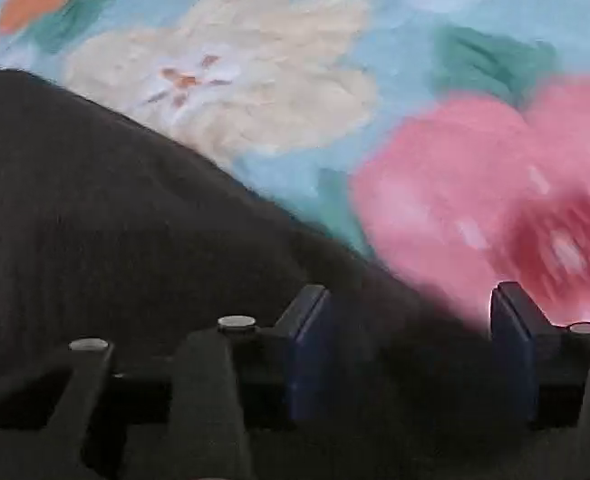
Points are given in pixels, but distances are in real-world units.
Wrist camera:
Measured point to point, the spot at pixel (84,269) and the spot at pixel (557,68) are 199 mm apart.
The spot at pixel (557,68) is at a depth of 255 mm.
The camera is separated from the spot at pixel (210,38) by 331 mm.
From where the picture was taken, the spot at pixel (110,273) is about 221 mm away.
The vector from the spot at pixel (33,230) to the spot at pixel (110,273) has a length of 47 mm.
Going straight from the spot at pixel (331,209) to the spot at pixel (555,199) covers 79 mm.
